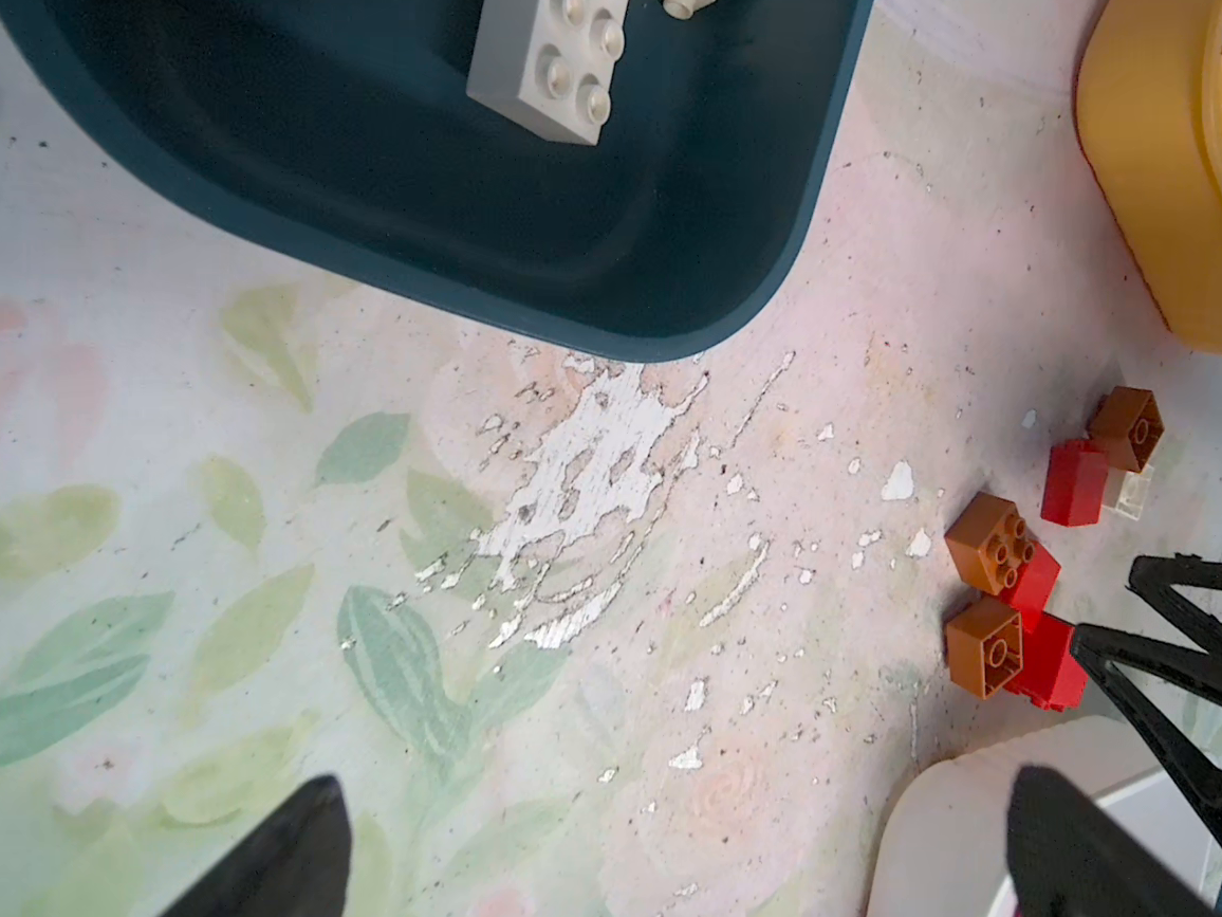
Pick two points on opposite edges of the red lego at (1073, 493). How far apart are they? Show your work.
Physical size ≈ 4.4 cm
Endpoints: (1068, 526), (1083, 440)
Size in pixels = sqrt((1083 - 1068)^2 + (526 - 440)^2) = 87 px
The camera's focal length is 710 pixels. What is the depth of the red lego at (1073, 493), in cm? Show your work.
Distance from the camera = focal length * physical size / size in pixels = 710 * 4.4 / 87 = 35.9 cm
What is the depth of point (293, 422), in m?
0.184
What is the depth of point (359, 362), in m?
0.190
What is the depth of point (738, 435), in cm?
26.5
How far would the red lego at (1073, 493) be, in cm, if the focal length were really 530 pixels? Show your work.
Distance from the camera = focal length * physical size / size in pixels = 530 * 4.4 / 87 = 26.8 cm
